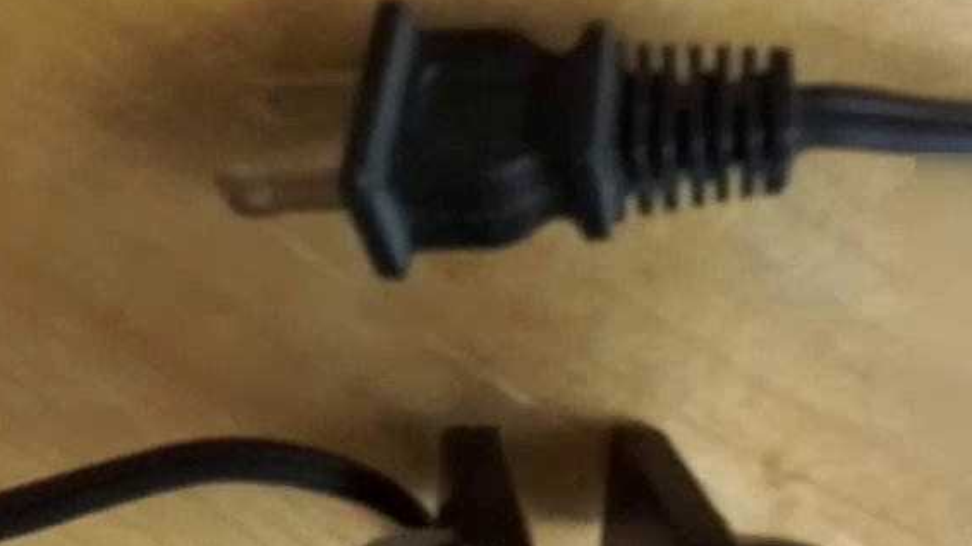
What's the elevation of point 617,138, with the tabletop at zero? Around 2.1 centimetres.
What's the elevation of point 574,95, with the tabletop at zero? Around 1.8 centimetres.
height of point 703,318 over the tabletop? Around 0.0 centimetres.
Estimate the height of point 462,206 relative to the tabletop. Around 2.3 centimetres.
